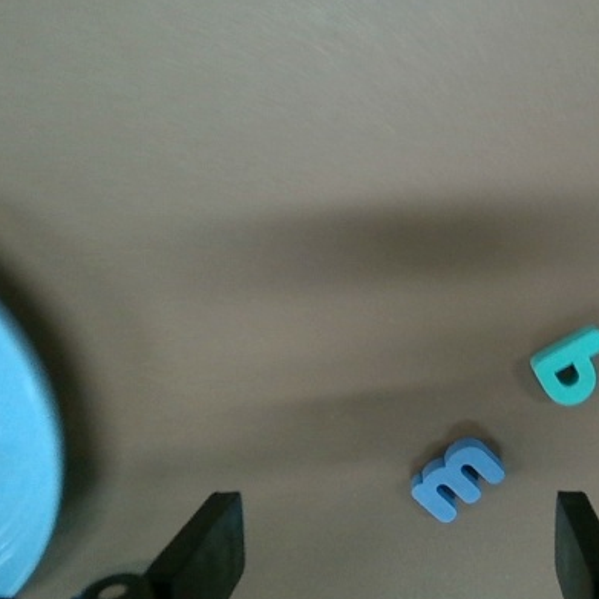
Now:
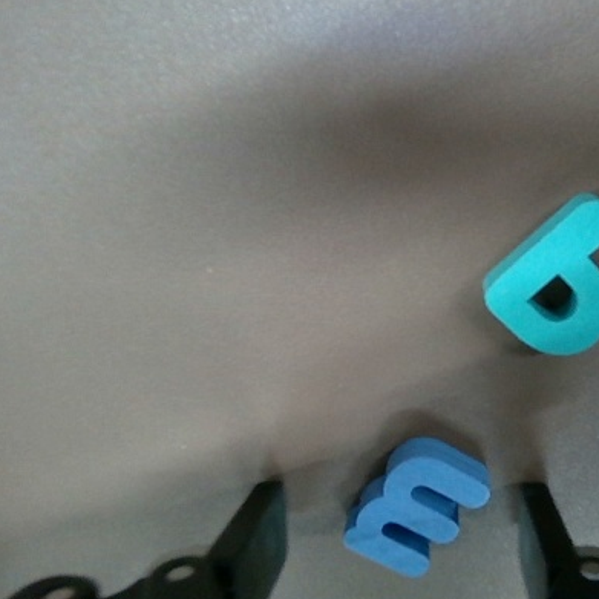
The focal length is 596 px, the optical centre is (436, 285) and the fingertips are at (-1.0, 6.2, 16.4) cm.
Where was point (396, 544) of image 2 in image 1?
[441, 499]
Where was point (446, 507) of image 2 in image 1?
[477, 481]
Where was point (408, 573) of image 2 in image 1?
[442, 520]
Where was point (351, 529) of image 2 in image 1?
[419, 485]
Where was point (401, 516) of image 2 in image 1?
[450, 481]
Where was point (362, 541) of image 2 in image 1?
[423, 494]
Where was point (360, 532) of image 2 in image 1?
[423, 488]
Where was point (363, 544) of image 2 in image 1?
[423, 496]
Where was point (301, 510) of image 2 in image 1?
[385, 470]
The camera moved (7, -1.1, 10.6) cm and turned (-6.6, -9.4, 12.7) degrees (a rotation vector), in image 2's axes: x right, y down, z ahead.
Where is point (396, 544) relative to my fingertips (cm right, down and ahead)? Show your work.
Same point in image 1: (441, 499)
Lens distortion: small
Without the rotation = (441, 499) rotated by (6.6, 9.4, -12.7) degrees = (577, 411)
Disparity in x = 577 - 396 = 181 px
Pixels from centre = 577 - 436 = 141 px
Depth = (focal length * move right - pixels from centre * move ahead) / disparity = (596 * 7 - 141 * 10.6) / 181 = (4172 - 1494.6) / 181 = 2677.4 / 181 = 14.8 cm
Right of the camera = (x - centre x) * depth / focal length = (396 - 436) * 14.8 / 596 = -1.0 cm
Down from the camera = (y - centre y) * depth / focal length = (544 - 285) * 14.8 / 596 = 6.4 cm
From the fingertips = (right, down, depth) - fingertips = (-1.0, 6.4, 14.8) - (-1.0, 6.2, 16.4) = (0.0, 0.2, -1.6) cm
Between the fingers? yes
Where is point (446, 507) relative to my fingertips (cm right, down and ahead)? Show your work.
Same point in image 1: (477, 481)
Lens distortion: small
Without the rotation = (477, 481) rotated by (6.6, 9.4, -12.7) degrees = (609, 388)
Disparity in x = 609 - 446 = 163 px
Pixels from centre = 609 - 436 = 173 px
Depth = (focal length * move right - pixels from centre * move ahead) / disparity = (596 * 7 - 173 * 10.6) / 163 = (4172 - 1833.8) / 163 = 2338.2 / 163 = 14.3 cm
Right of the camera = (x - centre x) * depth / focal length = (446 - 436) * 14.3 / 596 = 0.2 cm
Down from the camera = (y - centre y) * depth / focal length = (507 - 285) * 14.3 / 596 = 5.3 cm
From the fingertips = (right, down, depth) - fingertips = (0.2, 5.3, 14.3) - (-1.0, 6.2, 16.4) = (1.2, -0.9, -2.1) cm
Between the fingers? yes
